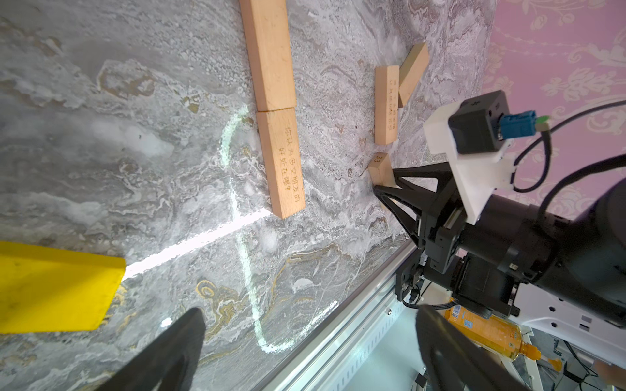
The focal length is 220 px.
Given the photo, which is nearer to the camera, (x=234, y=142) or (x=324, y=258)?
(x=234, y=142)

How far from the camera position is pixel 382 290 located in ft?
1.198

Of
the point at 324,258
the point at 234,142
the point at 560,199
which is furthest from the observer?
the point at 560,199

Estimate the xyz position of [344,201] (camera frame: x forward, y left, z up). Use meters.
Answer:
(0.243, -0.038, -0.010)

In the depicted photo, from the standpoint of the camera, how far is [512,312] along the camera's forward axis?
31.8 cm

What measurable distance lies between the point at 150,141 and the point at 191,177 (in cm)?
2.7

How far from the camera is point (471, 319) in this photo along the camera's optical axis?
2.298ft

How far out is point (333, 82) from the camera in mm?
194

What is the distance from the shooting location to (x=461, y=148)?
0.542 ft

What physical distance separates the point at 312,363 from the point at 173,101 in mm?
298

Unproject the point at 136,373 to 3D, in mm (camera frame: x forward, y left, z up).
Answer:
(62, 49, -48)

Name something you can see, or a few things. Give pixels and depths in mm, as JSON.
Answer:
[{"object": "grey marble tabletop", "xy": [102, 152], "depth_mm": 105}]

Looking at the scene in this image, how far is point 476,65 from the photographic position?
44.0 cm

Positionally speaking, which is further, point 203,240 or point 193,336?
point 203,240

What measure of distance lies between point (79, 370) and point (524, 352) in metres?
0.958

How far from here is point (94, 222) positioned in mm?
108

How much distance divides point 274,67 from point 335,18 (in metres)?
0.085

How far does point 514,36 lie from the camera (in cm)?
47.9
